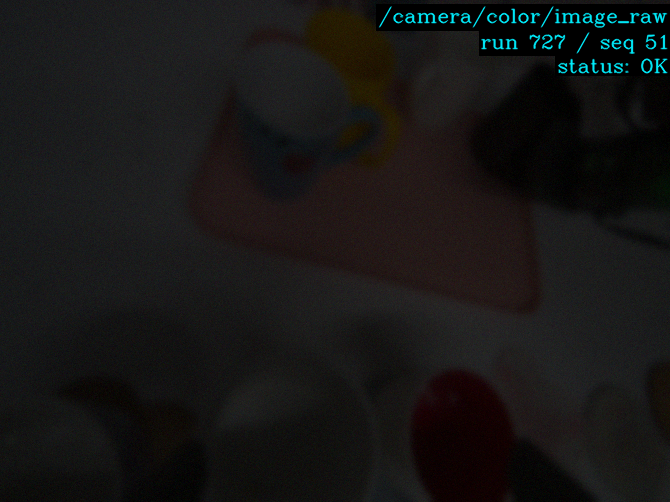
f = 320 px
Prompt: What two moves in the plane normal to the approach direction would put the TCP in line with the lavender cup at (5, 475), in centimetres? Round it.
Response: 19cm to the left, then 9cm down.

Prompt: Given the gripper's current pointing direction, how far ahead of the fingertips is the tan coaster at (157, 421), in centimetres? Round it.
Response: Roughly 9cm.

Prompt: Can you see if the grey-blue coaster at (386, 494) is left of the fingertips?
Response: No.

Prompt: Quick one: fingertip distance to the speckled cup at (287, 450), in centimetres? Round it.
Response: Roughly 16cm.

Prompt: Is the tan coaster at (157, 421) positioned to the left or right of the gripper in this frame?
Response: Left.

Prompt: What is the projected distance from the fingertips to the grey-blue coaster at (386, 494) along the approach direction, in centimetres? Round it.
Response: Roughly 9cm.

